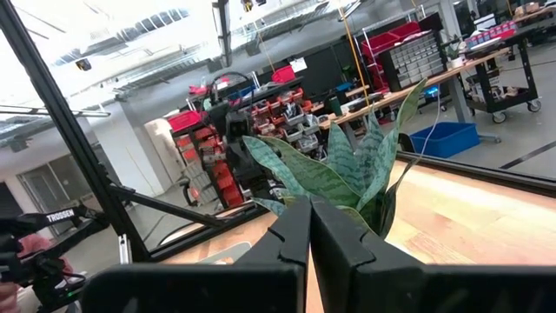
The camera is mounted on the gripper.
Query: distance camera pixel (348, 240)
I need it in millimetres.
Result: It's roughly 68 millimetres from the lens.
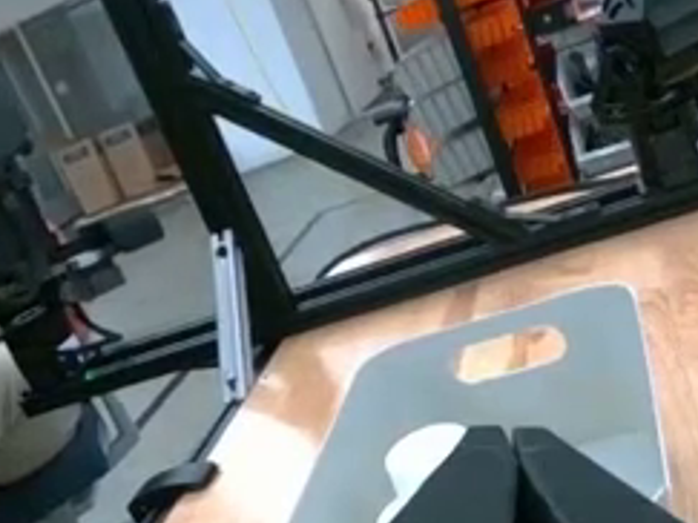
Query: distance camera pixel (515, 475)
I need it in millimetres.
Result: It's roughly 87 millimetres from the lens.
